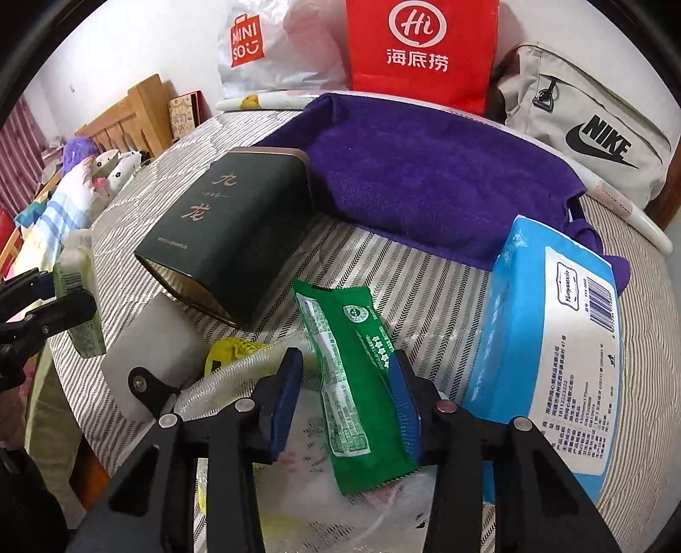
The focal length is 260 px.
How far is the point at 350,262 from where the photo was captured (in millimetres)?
192

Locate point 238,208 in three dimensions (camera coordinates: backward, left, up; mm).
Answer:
(-137, 62, 47)

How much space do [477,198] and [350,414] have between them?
220mm

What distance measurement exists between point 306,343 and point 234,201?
0.307ft

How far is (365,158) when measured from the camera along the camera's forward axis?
9.99 inches

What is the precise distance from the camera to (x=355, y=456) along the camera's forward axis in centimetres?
8.1

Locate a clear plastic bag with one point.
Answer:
(298, 463)

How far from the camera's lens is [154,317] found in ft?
0.447

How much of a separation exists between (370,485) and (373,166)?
258mm

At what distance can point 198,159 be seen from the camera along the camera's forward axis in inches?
12.03

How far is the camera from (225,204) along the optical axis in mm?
139

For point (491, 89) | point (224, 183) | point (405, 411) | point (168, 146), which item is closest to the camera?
point (405, 411)

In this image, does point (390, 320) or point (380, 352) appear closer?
point (380, 352)

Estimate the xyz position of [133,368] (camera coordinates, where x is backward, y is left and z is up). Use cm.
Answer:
(-11.8, 13.3, -4.9)

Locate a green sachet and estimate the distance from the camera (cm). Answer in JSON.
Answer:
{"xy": [355, 378], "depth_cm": 10.8}

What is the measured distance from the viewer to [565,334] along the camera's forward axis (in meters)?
0.090

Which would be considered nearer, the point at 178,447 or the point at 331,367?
the point at 178,447

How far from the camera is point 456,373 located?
14.5cm

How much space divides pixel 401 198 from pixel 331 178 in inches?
2.13
